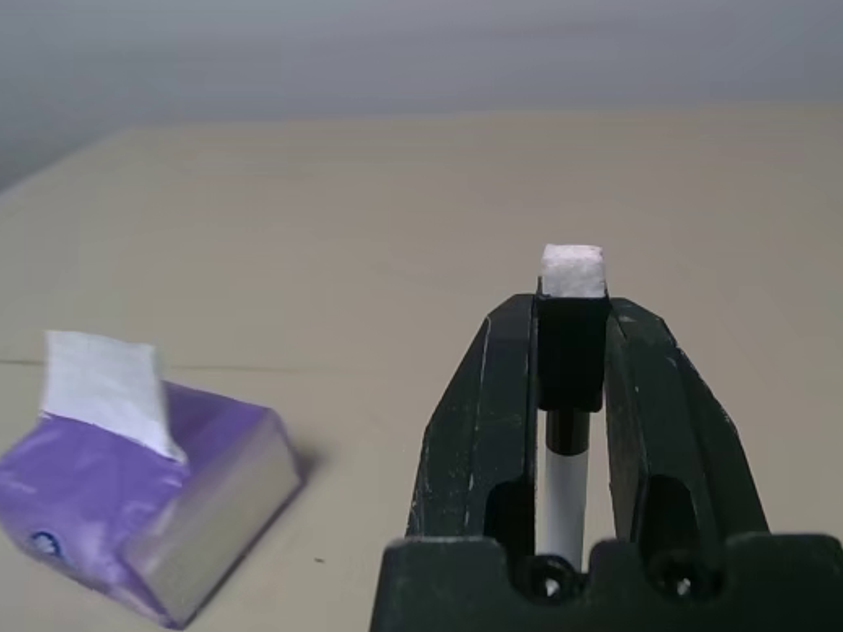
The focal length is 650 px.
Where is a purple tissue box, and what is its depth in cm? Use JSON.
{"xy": [145, 528], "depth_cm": 29.8}
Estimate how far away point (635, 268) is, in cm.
58.3
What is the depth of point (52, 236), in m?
0.75
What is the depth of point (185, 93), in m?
1.49
